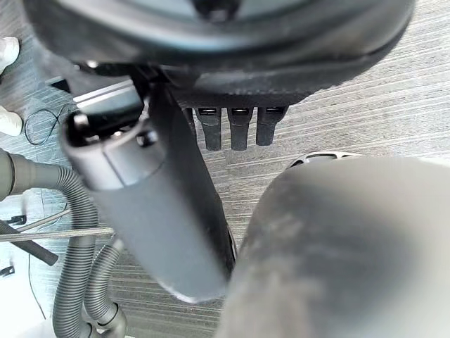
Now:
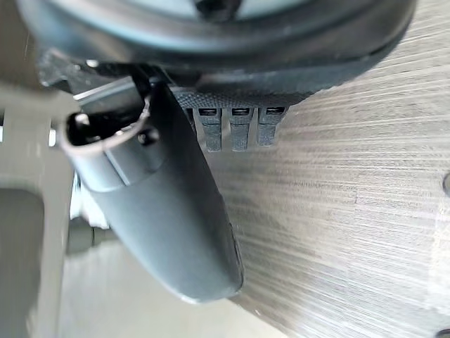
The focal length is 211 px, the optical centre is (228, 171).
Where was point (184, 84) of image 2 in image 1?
on the gripper
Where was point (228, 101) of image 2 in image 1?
on the gripper
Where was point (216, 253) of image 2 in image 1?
on the gripper
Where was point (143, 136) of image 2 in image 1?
on the gripper
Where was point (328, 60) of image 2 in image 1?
on the gripper
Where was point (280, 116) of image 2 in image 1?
on the gripper
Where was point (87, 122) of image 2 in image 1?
on the gripper
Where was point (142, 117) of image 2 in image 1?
on the gripper
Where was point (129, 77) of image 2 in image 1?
on the gripper
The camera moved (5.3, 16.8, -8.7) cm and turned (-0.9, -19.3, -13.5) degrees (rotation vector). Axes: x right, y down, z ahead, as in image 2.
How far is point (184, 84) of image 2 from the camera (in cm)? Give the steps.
Same point in image 1: it moves with the camera, so can't triangulate
Depth by eye ≈ 6.0 cm
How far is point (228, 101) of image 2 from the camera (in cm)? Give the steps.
Same point in image 1: it moves with the camera, so can't triangulate
Depth by eye ≈ 8.3 cm
